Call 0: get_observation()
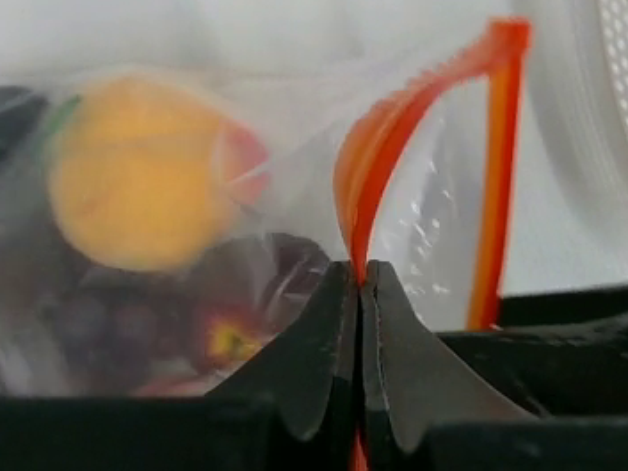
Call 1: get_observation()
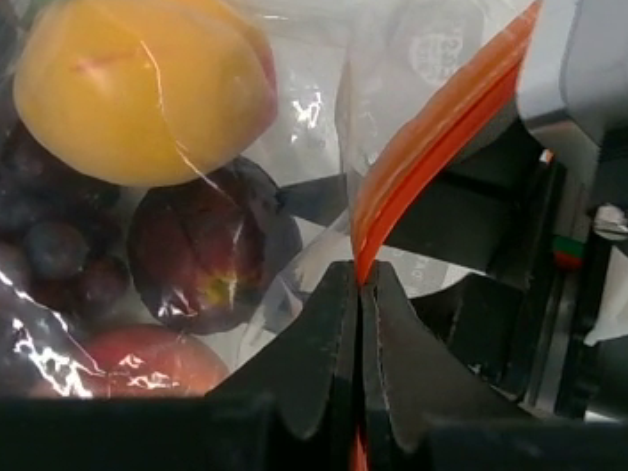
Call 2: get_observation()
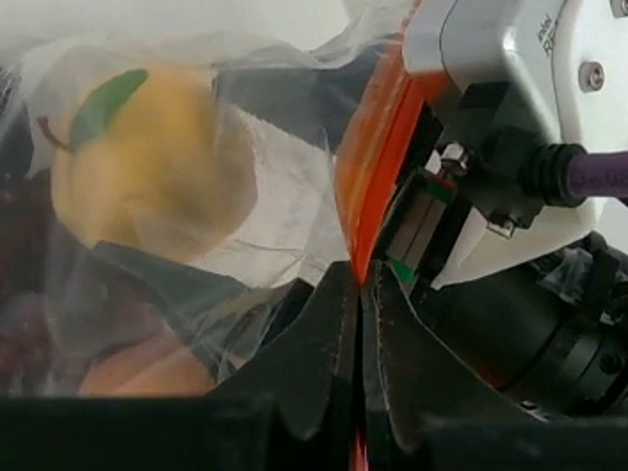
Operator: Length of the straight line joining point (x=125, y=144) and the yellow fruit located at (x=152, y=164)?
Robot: 1.2 centimetres
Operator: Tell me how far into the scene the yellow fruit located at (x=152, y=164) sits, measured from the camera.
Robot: 25.6 centimetres
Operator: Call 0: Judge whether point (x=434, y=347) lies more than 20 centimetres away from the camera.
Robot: no
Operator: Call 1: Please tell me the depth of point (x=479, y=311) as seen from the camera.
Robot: 15.2 centimetres
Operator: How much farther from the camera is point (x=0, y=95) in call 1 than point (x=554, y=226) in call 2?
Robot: 9.5 centimetres
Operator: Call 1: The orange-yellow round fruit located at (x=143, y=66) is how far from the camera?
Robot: 20.8 centimetres
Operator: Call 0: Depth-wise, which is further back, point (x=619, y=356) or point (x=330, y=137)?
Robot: point (x=330, y=137)
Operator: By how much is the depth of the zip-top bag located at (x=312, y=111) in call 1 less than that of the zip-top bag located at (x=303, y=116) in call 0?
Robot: 5.0 centimetres
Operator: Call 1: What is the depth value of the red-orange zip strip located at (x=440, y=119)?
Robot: 13.9 centimetres
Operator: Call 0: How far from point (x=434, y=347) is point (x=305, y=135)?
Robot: 27.8 centimetres
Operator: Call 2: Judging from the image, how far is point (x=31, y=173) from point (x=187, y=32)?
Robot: 12.5 centimetres
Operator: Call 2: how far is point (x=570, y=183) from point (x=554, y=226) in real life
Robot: 2.8 centimetres
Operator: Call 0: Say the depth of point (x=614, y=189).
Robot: 40.9 centimetres
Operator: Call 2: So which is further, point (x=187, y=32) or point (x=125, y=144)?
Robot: point (x=187, y=32)
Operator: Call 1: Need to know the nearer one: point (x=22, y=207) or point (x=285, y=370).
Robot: point (x=285, y=370)
